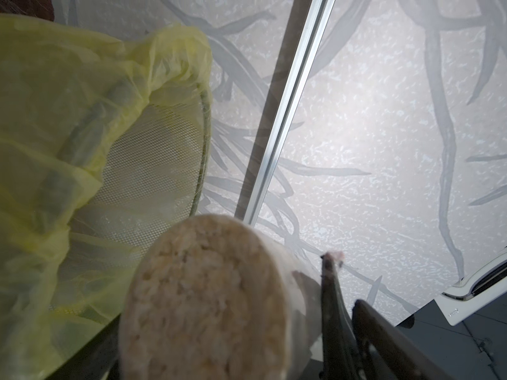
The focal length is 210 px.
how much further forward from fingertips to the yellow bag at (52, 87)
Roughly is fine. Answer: 2 centimeters in the pointing direction.
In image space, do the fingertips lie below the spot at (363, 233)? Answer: Yes.
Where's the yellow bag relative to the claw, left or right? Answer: Looks like left.
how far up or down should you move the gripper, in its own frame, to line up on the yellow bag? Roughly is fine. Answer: Jog 8 centimeters up.
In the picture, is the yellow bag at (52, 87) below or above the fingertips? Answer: In the picture, the yellow bag at (52, 87) is above the fingertips.
